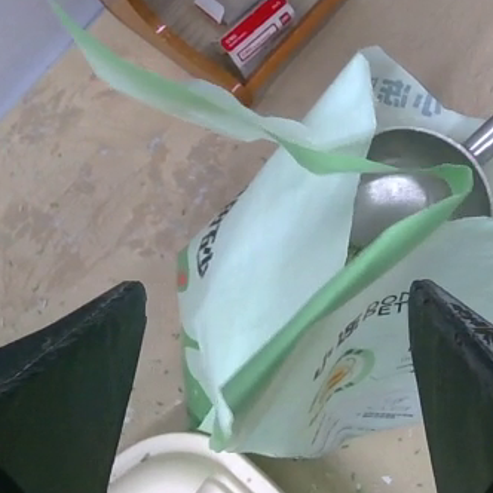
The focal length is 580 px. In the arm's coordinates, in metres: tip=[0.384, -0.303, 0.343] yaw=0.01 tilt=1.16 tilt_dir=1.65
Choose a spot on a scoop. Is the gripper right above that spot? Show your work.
Scoop: pixel (391, 198)
Going straight down, the gripper lands at: (356, 359)
Gap right in the picture ≈ 0.031 m
Gap up in the picture ≈ 0.056 m
Picture right, in the arm's axes = (cos(yaw), sin(yaw)) = (cos(0.01), sin(0.01)) = (1.000, 0.010)
Picture up, in the arm's axes = (-sin(yaw), cos(yaw)) = (-0.010, 1.000)
Move = gap right × picture right + gap up × picture up = 0.031 × (1.000, 0.010) + 0.056 × (-0.010, 1.000) = (0.030, 0.056) m
Goal = tip + move = (0.384, -0.303) + (0.030, 0.056) = (0.414, -0.247) m
Distance to move = √(0.030² + 0.056²) = 0.064 m
Lined up (within 0.02 m)? 0.064 ≥ 0.02, so no
